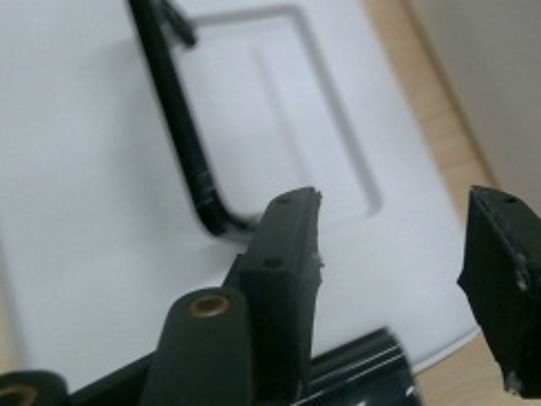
The point at [358, 215] or the point at [213, 340], which one's closer?
The point at [213, 340]
Do you think the point at [179, 252] or the point at [202, 43] is closer to the camera?
The point at [179, 252]
What's the range from the camera to the point at [520, 195]?
22.2 cm
Please tell me the depth of the point at [146, 305] as seen from the camera.
18.3 cm
What depth does the camera see the point at [171, 248] at?
19.0 cm
